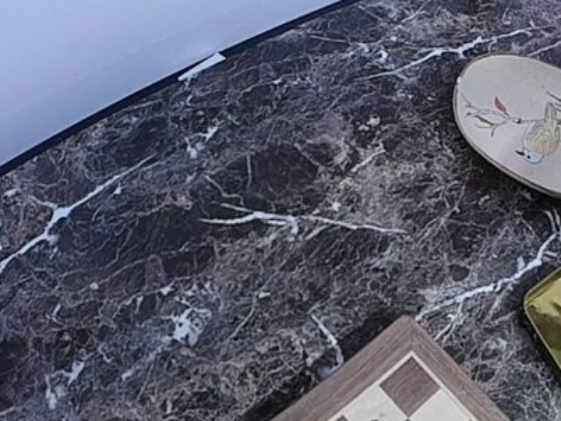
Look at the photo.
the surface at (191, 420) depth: 12.1 in.
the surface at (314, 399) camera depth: 11.6 in.
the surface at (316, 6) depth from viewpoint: 23.0 in.
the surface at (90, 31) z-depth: 16.4 in.
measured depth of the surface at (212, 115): 18.4 in.
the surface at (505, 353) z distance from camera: 13.0 in.
